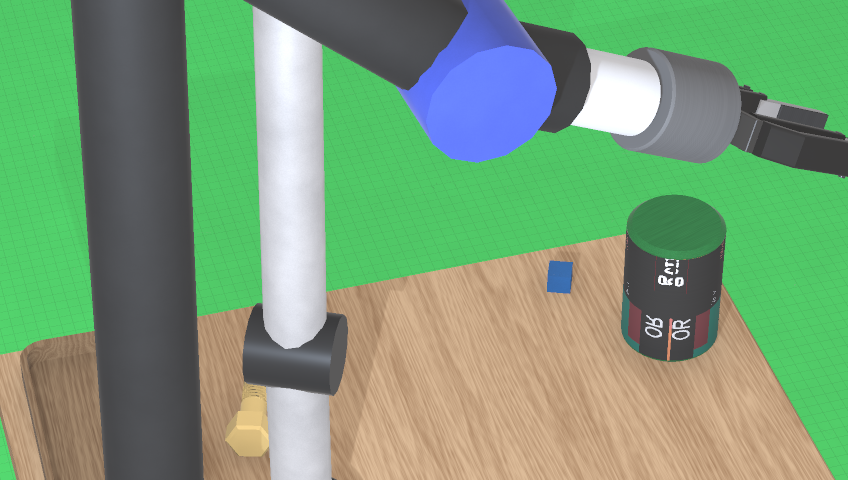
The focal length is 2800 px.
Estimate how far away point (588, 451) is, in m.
2.053
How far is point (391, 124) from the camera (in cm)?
356.0
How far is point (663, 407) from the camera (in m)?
2.089
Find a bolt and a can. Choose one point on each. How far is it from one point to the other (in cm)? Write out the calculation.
Bolt: pixel (250, 424), depth ≈ 203.1 cm
Can: pixel (672, 277), depth ≈ 206.8 cm
Offset across the image ≈ 32.7 cm
Depth offset = 206.8 - 203.1 = 3.7 cm
Straight-line distance = sqrt(offset across the image^2 + depth offset^2) = sqrt(32.7^2 + 3.7^2) = 32.9 cm
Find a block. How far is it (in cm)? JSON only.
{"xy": [559, 277], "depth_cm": 217.9}
